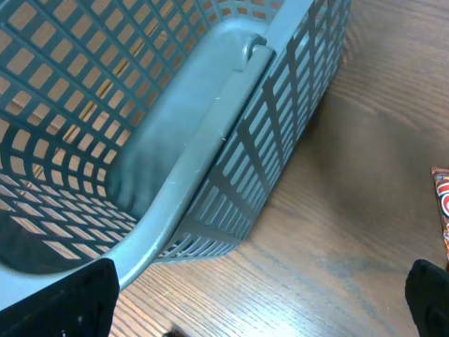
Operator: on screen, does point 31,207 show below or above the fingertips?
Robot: Above.
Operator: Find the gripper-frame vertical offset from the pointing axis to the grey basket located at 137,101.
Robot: Down: 34 millimeters.
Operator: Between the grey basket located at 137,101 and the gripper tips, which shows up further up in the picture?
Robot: The grey basket located at 137,101.
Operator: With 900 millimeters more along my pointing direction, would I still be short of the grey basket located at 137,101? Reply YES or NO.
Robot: NO.
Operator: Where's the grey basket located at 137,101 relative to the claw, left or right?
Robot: Left.
